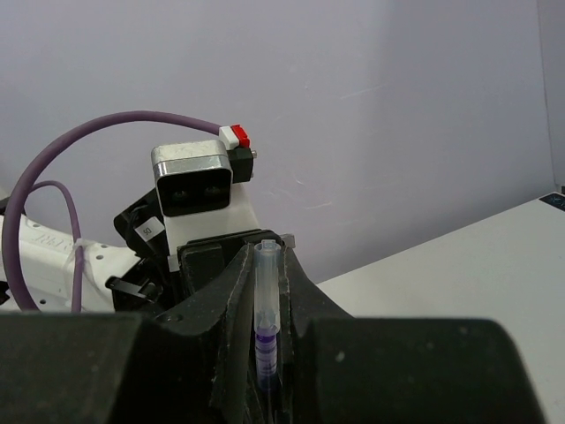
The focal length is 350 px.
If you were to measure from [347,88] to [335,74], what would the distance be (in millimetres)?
34

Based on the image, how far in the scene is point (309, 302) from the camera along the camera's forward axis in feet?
0.291

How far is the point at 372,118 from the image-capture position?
2.140ft

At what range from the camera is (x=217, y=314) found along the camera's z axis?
78 mm

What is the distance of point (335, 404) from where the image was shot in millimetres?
31

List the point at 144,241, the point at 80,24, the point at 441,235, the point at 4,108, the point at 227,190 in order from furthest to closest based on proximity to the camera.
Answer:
the point at 441,235, the point at 4,108, the point at 80,24, the point at 144,241, the point at 227,190

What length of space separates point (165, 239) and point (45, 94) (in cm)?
51.1

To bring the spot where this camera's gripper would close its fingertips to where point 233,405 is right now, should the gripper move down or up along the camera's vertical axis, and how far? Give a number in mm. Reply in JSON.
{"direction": "down", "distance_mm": 28}

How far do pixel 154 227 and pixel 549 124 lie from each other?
0.767 meters

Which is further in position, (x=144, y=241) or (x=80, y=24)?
(x=80, y=24)

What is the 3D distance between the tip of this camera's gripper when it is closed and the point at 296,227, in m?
0.580

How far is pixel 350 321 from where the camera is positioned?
0.035 metres

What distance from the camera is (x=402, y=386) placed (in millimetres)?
31

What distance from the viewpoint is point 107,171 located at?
646mm

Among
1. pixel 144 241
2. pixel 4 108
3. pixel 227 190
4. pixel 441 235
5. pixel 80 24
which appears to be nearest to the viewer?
pixel 227 190

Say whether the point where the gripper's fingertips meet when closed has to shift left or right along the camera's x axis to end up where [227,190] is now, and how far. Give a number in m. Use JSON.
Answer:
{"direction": "left", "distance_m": 0.027}

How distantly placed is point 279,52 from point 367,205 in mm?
341

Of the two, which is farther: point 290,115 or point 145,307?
point 290,115

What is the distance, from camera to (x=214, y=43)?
0.585 meters

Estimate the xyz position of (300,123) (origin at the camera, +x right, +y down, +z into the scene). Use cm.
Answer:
(3.3, -17.6, 64.8)

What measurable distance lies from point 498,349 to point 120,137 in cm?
68.8

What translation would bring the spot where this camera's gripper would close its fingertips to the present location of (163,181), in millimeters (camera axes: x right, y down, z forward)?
(-57, -36, 35)

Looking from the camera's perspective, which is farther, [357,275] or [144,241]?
[357,275]

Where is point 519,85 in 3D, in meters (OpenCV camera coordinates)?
(0.446, -0.249, 0.644)

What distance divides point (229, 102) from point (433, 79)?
14.83 inches

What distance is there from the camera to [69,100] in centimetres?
60.1

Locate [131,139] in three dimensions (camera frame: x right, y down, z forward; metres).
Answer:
(-0.275, -0.142, 0.627)
